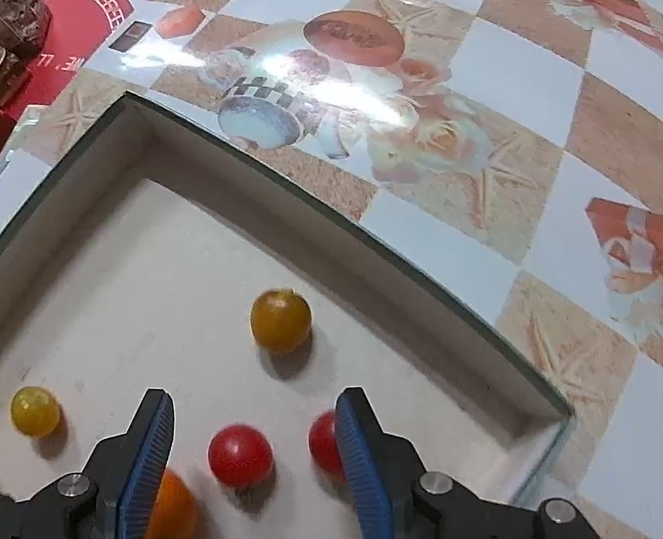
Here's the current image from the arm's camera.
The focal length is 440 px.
Between the spot at pixel (67, 417) and the checkered tablecloth seen at (513, 104), which is further from where the shot was taken?
A) the spot at pixel (67, 417) B) the checkered tablecloth seen at (513, 104)
Answer:
B
Between the amber tomato seen at (279, 319) and the spot at pixel (122, 212), which is further from where the shot was taken?
A) the spot at pixel (122, 212) B) the amber tomato seen at (279, 319)
Answer:
A
Between the spot at pixel (459, 125) and the spot at pixel (239, 508), which is further from where the shot was taken?
A) the spot at pixel (459, 125) B) the spot at pixel (239, 508)
Answer:
A
